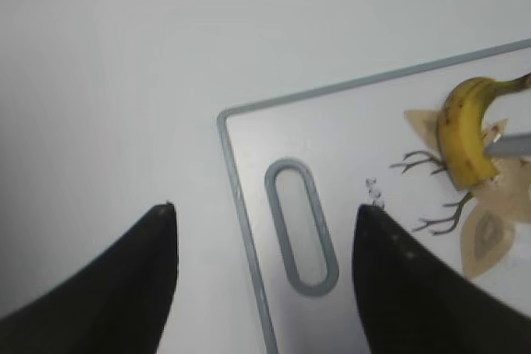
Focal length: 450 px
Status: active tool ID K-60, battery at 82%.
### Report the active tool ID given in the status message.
K-60

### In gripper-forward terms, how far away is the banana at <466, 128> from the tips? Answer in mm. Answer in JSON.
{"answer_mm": 224}

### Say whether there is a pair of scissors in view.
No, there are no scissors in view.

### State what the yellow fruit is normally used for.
It is normally eaten as food.

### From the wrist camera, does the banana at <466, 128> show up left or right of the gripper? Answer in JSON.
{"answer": "right"}

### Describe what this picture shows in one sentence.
A yellow banana lies on a white board with a grey border and printed branch and leaf-like designs, on a pale surface, with two dark gripper fingers at the bottom of the view.

